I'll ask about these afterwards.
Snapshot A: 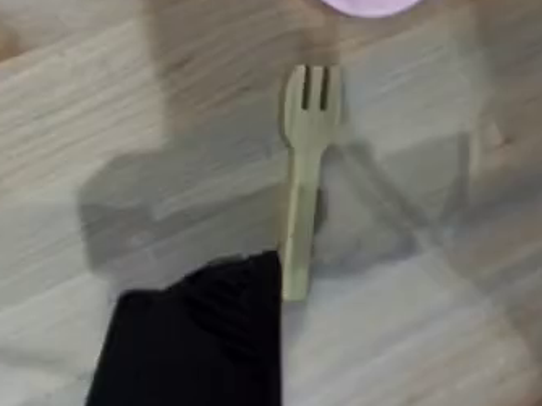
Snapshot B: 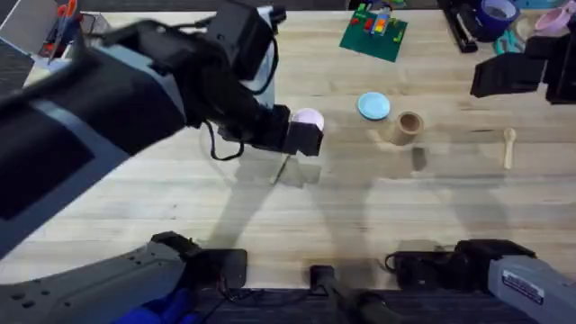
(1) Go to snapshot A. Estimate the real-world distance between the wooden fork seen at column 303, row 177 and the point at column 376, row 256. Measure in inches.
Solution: 2.5 in
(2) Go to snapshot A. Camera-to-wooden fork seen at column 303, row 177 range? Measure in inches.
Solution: 10.9 in
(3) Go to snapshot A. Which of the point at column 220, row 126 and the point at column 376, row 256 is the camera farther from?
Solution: The point at column 376, row 256
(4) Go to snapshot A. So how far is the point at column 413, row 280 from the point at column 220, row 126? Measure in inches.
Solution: 5.4 in
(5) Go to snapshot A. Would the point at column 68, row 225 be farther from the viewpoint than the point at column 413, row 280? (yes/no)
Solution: No
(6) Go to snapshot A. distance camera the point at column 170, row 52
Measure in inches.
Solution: 9.5 in
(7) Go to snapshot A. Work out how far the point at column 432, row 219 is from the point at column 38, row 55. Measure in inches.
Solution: 7.9 in
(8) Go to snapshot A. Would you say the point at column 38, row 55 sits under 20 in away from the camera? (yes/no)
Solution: Yes
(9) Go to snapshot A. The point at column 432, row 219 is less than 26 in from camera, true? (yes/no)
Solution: Yes
